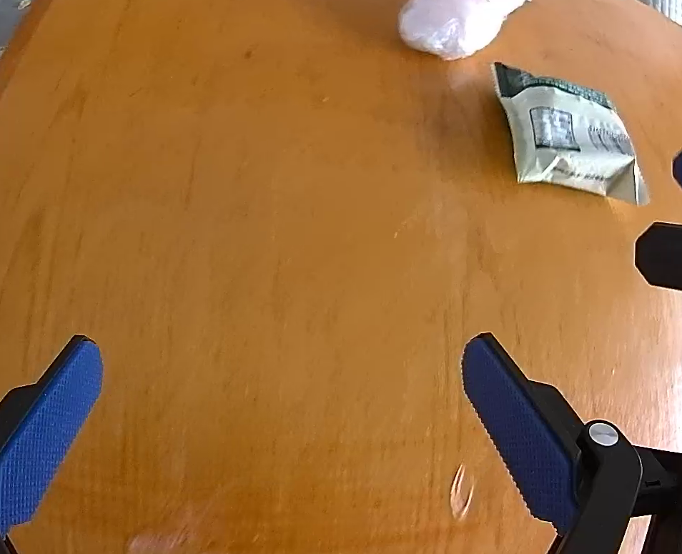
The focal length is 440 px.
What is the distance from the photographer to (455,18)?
0.701 feet

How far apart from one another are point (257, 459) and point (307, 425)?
23mm

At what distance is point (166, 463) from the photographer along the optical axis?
5.61 inches

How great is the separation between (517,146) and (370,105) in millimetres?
79

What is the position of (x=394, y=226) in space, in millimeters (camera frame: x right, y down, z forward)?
(24, -22, 192)

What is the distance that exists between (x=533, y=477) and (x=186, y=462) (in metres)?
0.12

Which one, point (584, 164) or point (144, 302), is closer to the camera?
point (144, 302)

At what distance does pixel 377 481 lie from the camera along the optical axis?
15.7cm

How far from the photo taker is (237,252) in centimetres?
17.4

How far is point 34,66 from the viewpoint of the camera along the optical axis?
0.18 m

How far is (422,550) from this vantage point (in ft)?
0.49

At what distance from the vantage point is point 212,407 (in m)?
0.15

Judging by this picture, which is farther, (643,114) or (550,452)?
(643,114)

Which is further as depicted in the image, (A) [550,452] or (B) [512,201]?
(B) [512,201]

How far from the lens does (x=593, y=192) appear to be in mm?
229

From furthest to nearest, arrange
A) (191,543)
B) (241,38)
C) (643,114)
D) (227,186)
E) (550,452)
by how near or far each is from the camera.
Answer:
(643,114)
(241,38)
(227,186)
(191,543)
(550,452)

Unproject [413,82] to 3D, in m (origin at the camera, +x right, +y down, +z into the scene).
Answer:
(0.043, -0.106, 0.224)

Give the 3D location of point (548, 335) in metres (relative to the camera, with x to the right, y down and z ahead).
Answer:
(0.099, 0.030, 0.192)

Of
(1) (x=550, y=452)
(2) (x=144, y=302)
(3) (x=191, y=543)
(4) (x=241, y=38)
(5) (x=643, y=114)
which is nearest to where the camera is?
(1) (x=550, y=452)

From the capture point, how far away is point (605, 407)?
187 millimetres

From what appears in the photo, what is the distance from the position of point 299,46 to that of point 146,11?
0.10 meters

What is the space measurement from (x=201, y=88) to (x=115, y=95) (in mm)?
45

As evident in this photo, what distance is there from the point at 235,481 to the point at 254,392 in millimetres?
35
